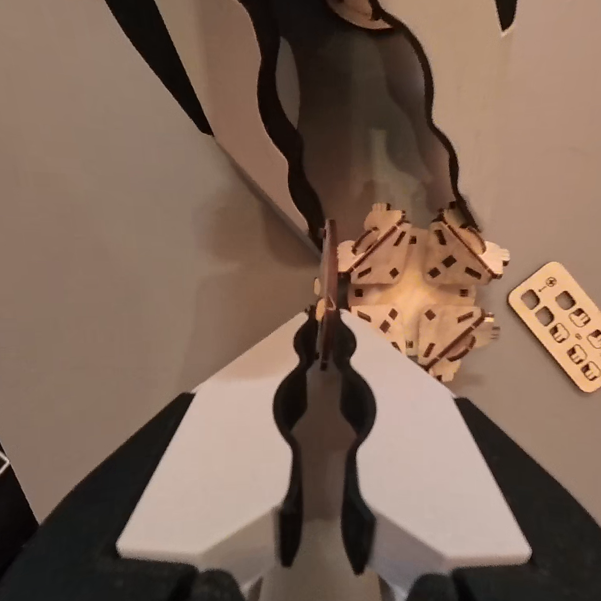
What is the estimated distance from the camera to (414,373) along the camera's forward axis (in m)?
0.099

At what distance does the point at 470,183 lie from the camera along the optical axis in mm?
140

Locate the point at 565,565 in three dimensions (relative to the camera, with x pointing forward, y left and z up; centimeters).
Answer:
(5.6, -3.8, -3.8)

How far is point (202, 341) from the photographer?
8.01 inches

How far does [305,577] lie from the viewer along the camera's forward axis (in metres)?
0.197

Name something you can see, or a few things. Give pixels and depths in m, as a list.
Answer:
- model [420, 283]: 0.171 m

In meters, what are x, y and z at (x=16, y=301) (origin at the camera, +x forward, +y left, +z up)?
(0.220, 0.137, -0.002)

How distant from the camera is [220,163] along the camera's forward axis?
0.199 m

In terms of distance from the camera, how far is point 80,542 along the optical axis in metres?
0.063

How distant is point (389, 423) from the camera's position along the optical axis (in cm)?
8.4

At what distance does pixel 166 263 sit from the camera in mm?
206

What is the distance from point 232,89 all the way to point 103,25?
10.9cm

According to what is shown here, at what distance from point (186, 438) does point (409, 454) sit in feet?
0.140
